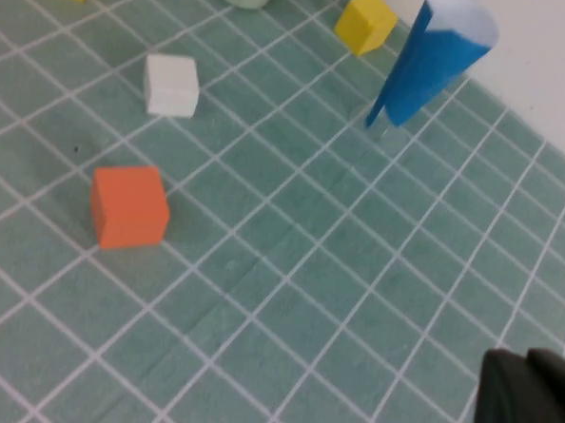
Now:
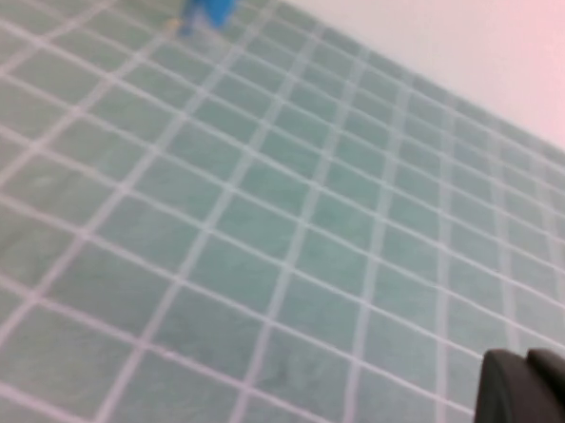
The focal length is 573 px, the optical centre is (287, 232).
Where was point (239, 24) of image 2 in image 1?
[424, 110]
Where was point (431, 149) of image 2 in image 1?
out of view
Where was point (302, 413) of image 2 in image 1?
out of view
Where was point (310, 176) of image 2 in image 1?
[438, 289]
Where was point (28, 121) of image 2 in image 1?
[226, 210]
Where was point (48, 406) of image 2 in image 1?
out of view
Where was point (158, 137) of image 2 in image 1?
[319, 234]
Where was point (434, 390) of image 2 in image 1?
out of view
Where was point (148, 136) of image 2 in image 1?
[311, 232]
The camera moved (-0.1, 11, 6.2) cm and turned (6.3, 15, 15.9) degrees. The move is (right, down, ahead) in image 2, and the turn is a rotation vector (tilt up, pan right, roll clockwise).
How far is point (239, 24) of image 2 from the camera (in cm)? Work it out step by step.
Match in image 1: (424, 110)
Lens distortion: small
Without the rotation = (424, 110) rotated by (-6.3, -15, -15.9) degrees = (244, 165)
Parallax in y = 165 - 24 = 141 px
Pixels from centre = 165 - 232 = -67 px
Depth = (focal length * move down - pixels from centre * move ahead) / parallax = (573 * 11 - (-67) * 6.2) / 141 = (6303 - (-415.4)) / 141 = 6718.4 / 141 = 47.6 cm
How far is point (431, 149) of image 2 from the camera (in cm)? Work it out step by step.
Match in image 1: out of view, so can't triangulate
Depth ~ 47.5 cm
